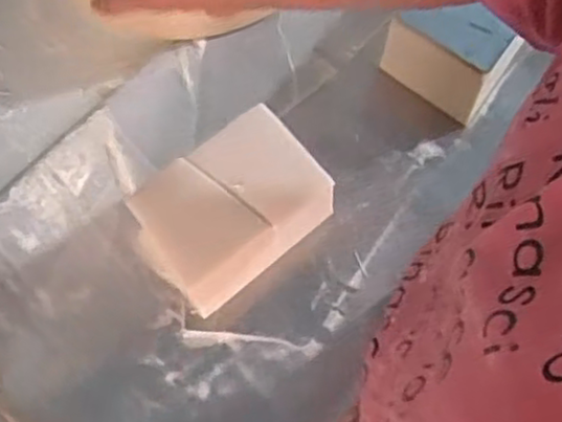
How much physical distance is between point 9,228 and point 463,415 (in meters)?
0.479

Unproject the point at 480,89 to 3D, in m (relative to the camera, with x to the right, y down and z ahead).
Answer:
(0.180, -0.110, 0.692)

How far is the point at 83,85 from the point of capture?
2.458 ft

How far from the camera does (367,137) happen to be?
69.3 cm

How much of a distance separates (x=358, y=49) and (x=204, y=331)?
1.042ft

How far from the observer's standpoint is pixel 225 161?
60.4 centimetres

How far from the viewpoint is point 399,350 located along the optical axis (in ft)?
1.305

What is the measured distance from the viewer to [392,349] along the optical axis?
404 millimetres

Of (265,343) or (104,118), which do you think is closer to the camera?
(265,343)

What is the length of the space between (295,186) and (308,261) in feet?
0.251

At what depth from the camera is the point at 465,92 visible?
69.5 cm

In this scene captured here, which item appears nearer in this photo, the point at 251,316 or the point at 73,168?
the point at 251,316

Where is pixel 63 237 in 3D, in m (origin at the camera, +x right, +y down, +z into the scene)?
(-0.191, 0.023, 0.651)

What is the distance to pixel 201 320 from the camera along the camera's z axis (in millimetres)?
614

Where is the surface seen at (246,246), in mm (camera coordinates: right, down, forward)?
(-27, 27, 577)

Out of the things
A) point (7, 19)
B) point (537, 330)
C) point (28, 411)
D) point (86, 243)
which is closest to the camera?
point (537, 330)

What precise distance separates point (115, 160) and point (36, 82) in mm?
141

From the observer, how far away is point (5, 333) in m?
0.611

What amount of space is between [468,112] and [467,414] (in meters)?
0.461

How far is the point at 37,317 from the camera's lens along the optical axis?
61.4cm

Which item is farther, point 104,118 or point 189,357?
point 104,118

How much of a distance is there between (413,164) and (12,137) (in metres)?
0.385

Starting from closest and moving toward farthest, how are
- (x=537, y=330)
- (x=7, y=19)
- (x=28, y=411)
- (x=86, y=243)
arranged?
(x=537, y=330), (x=28, y=411), (x=86, y=243), (x=7, y=19)
